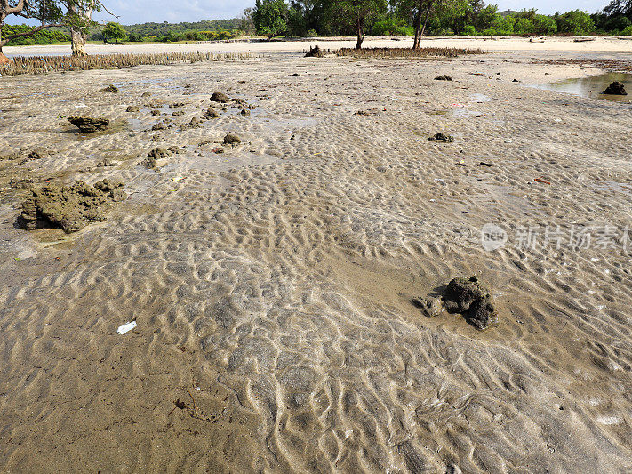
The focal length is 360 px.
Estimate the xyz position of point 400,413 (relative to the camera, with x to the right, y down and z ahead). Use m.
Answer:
(0.64, 1.33, 2.73)

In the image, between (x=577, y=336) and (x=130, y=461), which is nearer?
(x=130, y=461)

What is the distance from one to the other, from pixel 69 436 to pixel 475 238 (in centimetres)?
477

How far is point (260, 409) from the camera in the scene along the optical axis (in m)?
2.77

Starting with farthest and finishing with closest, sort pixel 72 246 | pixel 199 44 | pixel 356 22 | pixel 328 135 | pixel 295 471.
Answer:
pixel 199 44
pixel 356 22
pixel 328 135
pixel 72 246
pixel 295 471

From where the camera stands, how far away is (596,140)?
8567mm

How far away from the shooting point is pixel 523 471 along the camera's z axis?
2.36m

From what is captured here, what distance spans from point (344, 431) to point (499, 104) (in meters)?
13.2

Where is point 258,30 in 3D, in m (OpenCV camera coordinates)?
(-11.16, -40.05, 70.41)

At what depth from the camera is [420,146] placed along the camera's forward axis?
8438mm

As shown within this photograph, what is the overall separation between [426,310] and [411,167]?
13.9 ft

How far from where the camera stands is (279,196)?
6.11 metres

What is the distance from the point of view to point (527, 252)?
15.2 feet

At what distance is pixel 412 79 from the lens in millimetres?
18594

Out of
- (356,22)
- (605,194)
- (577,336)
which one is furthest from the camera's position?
(356,22)

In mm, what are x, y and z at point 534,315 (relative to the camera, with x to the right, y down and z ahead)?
(2247, 803, 3668)

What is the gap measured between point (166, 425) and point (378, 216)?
3824mm

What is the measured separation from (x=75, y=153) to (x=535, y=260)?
30.1 ft

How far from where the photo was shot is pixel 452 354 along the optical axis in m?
3.22

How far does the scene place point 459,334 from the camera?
347 centimetres

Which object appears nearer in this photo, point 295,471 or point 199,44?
point 295,471

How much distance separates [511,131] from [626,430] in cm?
860
